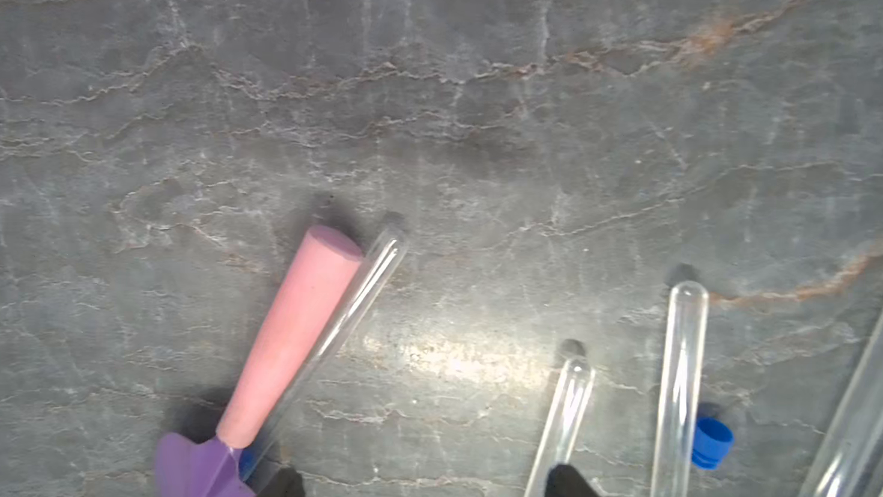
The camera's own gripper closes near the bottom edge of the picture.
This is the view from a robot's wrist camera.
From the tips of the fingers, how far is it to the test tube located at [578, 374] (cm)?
12.3
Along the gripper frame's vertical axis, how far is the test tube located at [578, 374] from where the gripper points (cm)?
4.2 down
